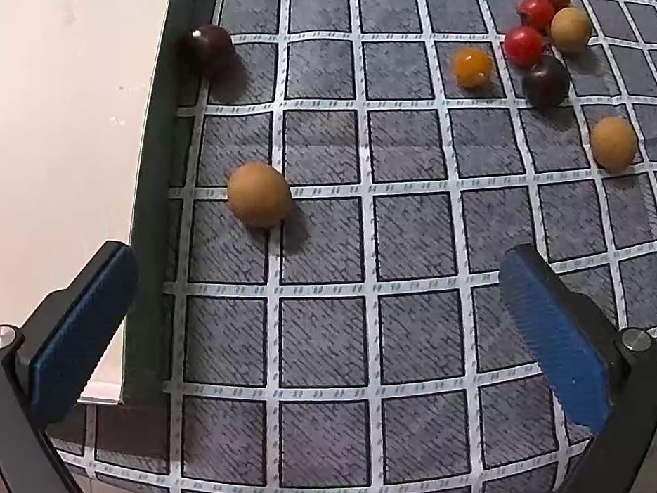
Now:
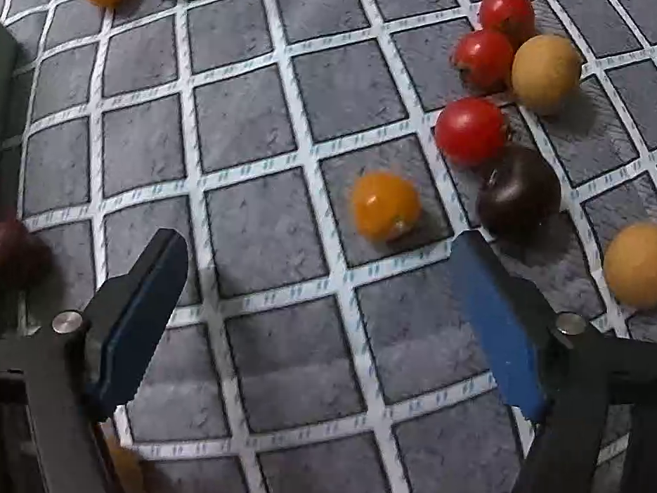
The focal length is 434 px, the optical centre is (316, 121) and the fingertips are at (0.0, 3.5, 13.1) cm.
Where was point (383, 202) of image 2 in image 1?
[475, 61]
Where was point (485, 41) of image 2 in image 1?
[539, 2]
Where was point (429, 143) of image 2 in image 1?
[498, 49]
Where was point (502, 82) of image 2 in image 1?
[545, 30]
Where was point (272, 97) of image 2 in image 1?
[409, 2]
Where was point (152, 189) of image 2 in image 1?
[327, 33]
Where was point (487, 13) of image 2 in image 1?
out of view
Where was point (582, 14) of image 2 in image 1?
[601, 10]
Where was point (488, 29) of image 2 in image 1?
out of view
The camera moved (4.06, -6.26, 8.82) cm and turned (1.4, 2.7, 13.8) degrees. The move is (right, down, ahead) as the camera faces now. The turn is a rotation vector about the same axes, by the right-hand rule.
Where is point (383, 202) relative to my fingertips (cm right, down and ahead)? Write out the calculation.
Match in image 1: (475, 61)
Lens distortion: small
Without the rotation = (475, 61) rotated by (-1.4, -2.7, -13.8) degrees = (435, 39)
Shift in y = 39 - 202 = -163 px
Pixels from centre = 39 - 121 = -82 px
Depth = (focal length * move down - pixels from centre * move ahead) / shift = (434 * (-6.26) - (-82) * 8.82) / (-163) = (-2716.84 - (-723.24)) / (-163) = -1993.6 / (-163) = 12.2 cm
Right of the camera = (x - centre x) * depth / focal length = (383 - 316) * 12.2 / 434 = 1.9 cm
Down from the camera = (y - centre y) * depth / focal length = (202 - 121) * 12.2 / 434 = 2.3 cm
From the fingertips = (right, down, depth) - fingertips = (1.9, 2.3, 12.2) - (0.0, 3.5, 13.1) = (1.9, -1.2, -0.9) cm
Is that point where the fingertips would close? maybe
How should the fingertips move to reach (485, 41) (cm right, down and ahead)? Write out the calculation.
Match in image 1: (539, 2)
Lens distortion: too large to triangulate
Depth ~ 13.7 cm
Right of the camera ~ 5.7 cm
Down from the camera ~ -2.7 cm
From the fingertips = (right, down, depth) - fingertips = (5.7, -2.7, 13.7) - (0.0, 3.5, 13.1) = (5.7, -6.2, 0.6) cm
Is that point where the fingertips would close? no
